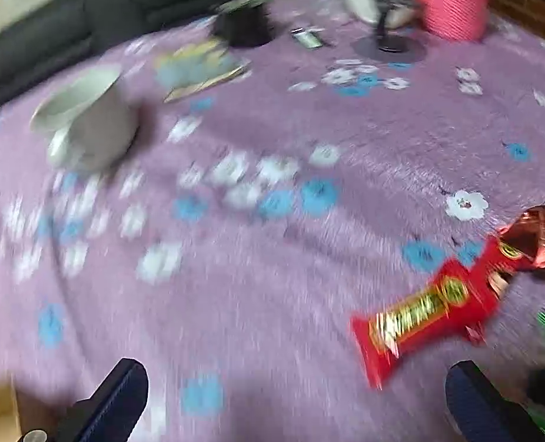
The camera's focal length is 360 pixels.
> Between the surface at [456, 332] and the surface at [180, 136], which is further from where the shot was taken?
The surface at [180, 136].
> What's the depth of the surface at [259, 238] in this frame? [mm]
203 mm.
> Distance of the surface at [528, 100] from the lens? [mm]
264 mm.
